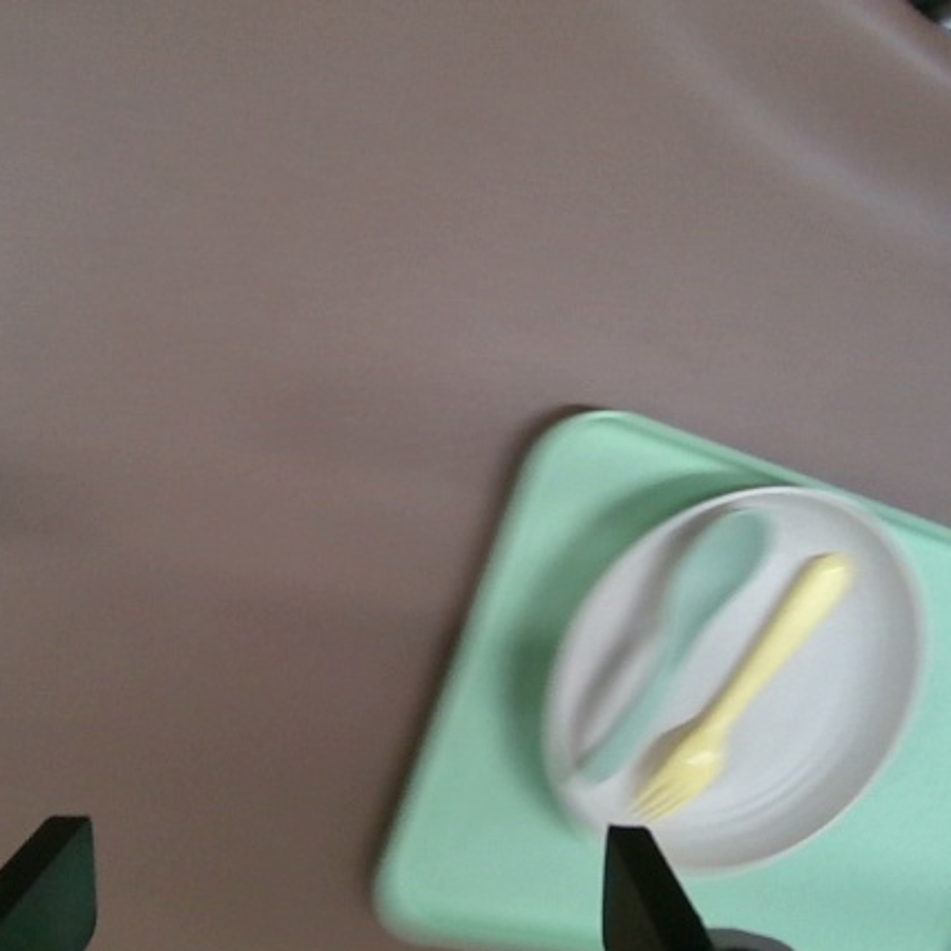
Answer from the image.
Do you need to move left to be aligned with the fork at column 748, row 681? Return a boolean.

False

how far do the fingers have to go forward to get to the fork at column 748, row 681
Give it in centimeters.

24.3 centimeters.

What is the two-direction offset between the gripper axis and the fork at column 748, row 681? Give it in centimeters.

17.3 centimeters to the right, then 2.4 centimeters down.

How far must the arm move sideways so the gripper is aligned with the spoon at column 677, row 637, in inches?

5.4 inches to the right.

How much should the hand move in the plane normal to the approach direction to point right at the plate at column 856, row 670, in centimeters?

23.4 centimeters to the right, then 2.3 centimeters down.

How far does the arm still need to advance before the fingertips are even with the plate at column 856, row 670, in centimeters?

26.2 centimeters.

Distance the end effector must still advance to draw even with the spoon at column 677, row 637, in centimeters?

24.1 centimeters.

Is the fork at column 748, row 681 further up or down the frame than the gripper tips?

Up.

